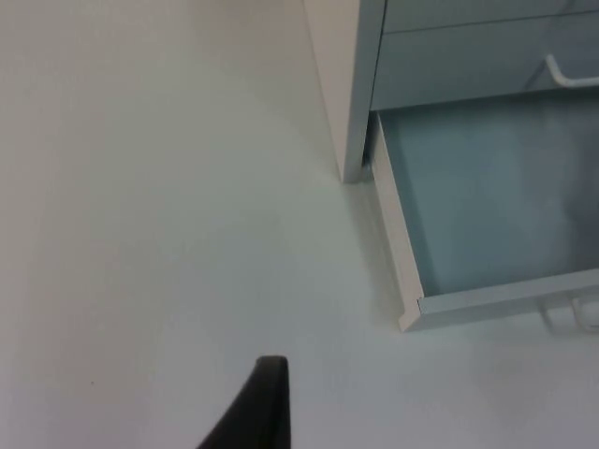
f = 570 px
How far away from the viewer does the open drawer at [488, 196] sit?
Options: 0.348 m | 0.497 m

0.497 m

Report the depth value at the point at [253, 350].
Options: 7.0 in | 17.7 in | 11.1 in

17.7 in

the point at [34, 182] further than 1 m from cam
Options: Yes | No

No

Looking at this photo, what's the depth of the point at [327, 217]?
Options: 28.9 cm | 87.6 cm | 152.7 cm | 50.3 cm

50.3 cm

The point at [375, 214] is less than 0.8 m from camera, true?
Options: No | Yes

Yes

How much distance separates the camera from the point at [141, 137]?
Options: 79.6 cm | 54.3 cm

54.3 cm

